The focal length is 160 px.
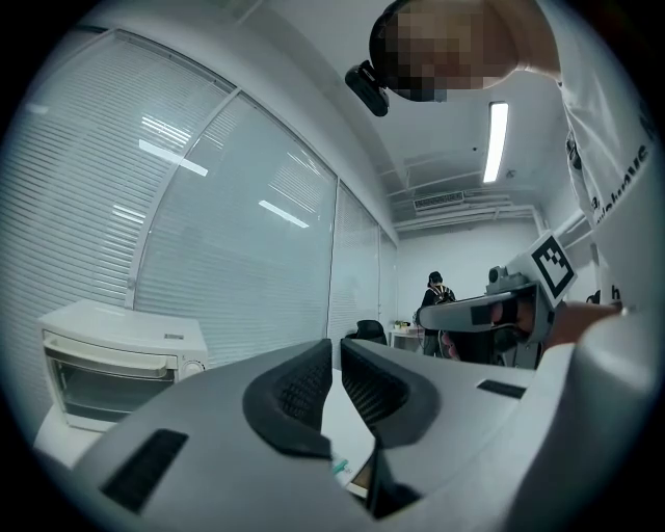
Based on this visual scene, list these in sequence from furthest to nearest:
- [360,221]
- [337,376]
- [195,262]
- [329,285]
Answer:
[360,221]
[329,285]
[337,376]
[195,262]

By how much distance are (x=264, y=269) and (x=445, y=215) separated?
302.7cm

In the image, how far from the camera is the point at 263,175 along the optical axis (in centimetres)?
75.2

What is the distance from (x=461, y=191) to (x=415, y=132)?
50.01 inches

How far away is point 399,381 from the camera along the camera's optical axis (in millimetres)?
59

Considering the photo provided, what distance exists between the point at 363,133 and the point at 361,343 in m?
2.64

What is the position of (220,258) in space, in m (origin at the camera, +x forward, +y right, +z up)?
(0.573, -0.471, 0.029)

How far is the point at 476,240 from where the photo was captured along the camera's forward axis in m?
2.36

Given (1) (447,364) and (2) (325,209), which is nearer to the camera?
(1) (447,364)

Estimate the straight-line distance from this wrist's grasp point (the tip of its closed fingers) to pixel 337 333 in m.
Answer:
1.16

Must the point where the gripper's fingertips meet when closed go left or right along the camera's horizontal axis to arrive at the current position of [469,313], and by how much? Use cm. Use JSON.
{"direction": "right", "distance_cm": 12.6}

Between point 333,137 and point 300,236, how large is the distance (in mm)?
1245

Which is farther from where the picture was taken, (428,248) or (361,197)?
(428,248)

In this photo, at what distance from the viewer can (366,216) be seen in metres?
1.87

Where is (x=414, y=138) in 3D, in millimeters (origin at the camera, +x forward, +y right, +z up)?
(1676, 1110, 1747)

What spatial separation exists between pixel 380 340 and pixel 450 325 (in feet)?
4.76

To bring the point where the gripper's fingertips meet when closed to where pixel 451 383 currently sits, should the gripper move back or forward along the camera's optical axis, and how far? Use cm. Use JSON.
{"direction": "back", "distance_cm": 6.3}

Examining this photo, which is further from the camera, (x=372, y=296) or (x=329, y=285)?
(x=372, y=296)

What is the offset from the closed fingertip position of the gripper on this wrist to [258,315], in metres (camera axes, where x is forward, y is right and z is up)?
(0.580, -0.368, -0.188)

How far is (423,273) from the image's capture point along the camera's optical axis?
9.112 ft

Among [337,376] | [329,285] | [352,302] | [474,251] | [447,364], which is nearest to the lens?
[447,364]

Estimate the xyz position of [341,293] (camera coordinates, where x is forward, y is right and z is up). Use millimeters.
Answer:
(1264, 63, -233)

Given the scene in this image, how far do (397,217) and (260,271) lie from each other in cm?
305.7

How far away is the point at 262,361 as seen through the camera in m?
0.07

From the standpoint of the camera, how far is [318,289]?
1.05 metres

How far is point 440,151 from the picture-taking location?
174.5 centimetres

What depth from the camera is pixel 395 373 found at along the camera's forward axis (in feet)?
0.21
